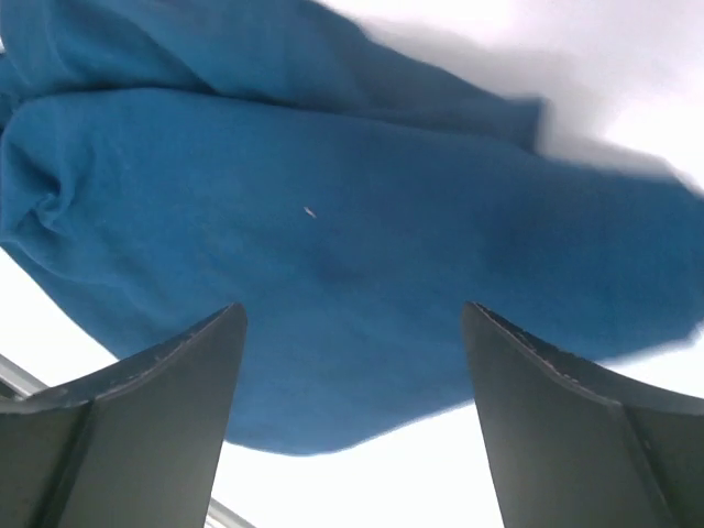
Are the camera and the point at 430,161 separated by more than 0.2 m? nope
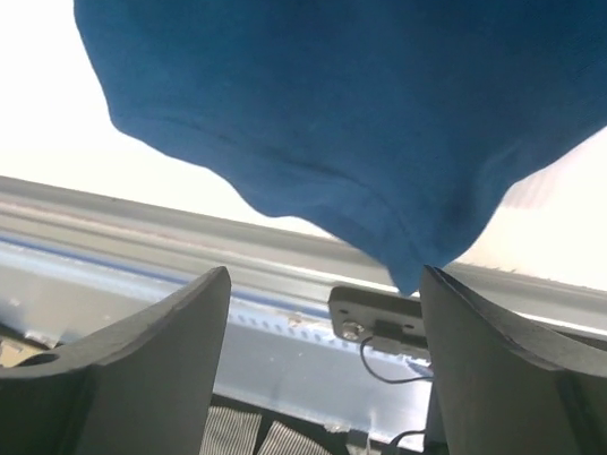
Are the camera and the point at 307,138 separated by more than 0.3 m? nope
